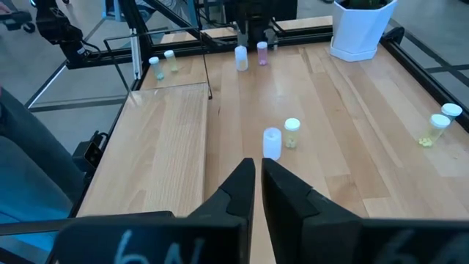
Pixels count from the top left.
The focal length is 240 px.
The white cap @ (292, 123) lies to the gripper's right.
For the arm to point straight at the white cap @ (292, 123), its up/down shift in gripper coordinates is 8.3 cm down.
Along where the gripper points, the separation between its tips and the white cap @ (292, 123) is 31.2 cm.
